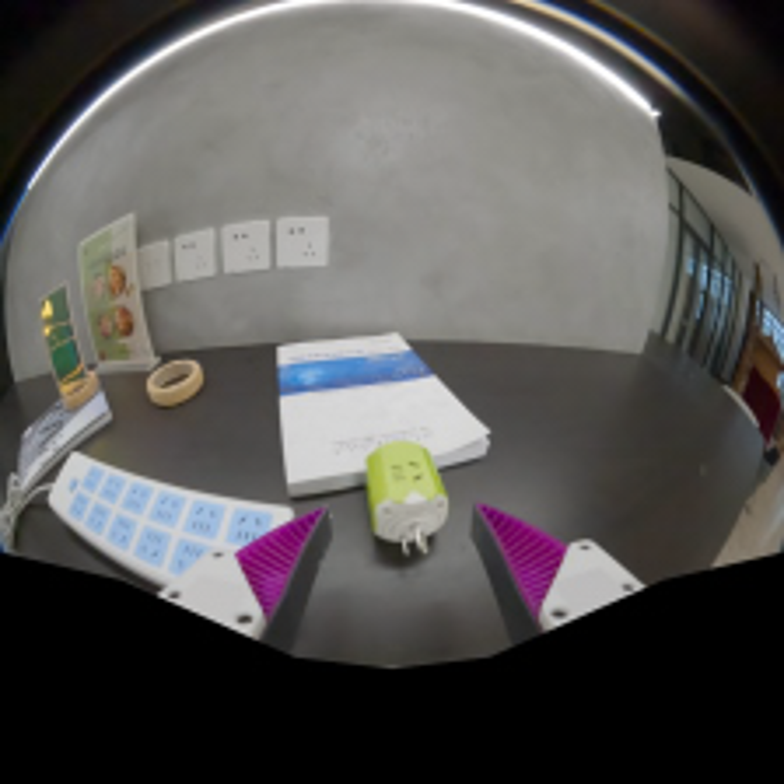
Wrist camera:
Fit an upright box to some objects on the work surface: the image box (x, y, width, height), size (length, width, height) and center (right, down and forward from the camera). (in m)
green plug adapter: [368, 441, 80, 112]; [0.081, 0.056, 0.056]; [0.007, 0.092, 0.241] m

